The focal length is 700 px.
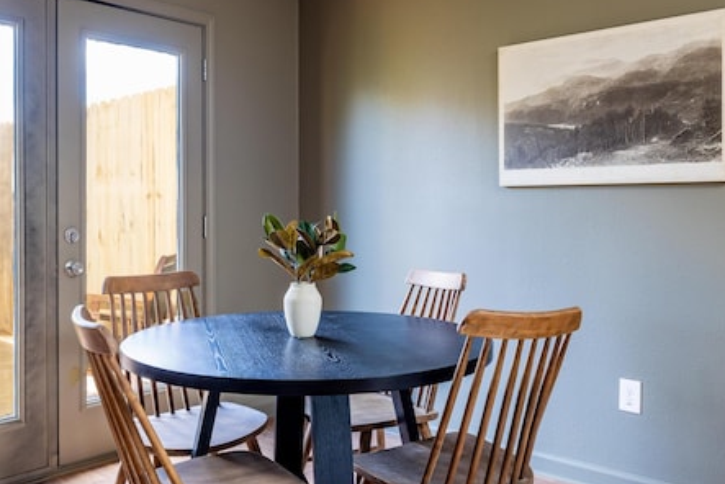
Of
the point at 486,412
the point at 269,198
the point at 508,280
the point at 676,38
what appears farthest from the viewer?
the point at 269,198

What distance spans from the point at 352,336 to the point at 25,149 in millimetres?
1642

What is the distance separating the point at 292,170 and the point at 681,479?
2.39 meters

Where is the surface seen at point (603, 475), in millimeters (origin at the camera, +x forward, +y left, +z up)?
(2833, -952, -923)

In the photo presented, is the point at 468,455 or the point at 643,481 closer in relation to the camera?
the point at 468,455

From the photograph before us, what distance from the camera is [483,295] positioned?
10.4 feet

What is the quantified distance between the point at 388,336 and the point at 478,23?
171cm

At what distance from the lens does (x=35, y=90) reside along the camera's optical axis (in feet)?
9.16

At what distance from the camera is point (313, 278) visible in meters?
2.03

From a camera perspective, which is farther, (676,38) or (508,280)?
(508,280)

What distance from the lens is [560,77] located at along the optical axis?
2864mm

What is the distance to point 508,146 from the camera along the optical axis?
3.03 m

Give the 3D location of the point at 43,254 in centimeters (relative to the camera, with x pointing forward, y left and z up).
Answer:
(284, 132, -5)

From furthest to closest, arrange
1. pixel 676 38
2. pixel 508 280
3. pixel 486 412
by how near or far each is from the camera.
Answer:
pixel 508 280
pixel 676 38
pixel 486 412

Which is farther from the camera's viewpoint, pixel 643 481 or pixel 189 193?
pixel 189 193

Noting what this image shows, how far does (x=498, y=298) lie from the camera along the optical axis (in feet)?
10.2

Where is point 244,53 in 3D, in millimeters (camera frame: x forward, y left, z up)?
(3633, 622, 997)

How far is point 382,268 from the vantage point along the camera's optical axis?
3557 millimetres

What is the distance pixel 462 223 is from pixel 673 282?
3.08 feet

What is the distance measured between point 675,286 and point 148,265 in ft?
7.39

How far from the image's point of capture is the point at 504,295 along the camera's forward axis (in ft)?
10.2

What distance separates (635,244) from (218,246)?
1.96 meters

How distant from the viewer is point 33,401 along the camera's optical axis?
2.83m
